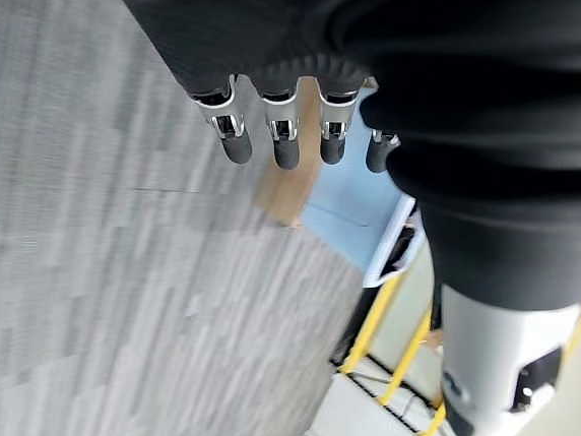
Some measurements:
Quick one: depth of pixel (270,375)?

169.3 centimetres.

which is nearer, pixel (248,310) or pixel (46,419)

Pixel (46,419).

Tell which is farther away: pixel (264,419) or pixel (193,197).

Pixel (264,419).

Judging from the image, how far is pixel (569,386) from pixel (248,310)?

213.3 centimetres.

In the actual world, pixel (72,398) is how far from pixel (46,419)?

6.3 centimetres.

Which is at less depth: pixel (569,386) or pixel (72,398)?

Pixel (72,398).

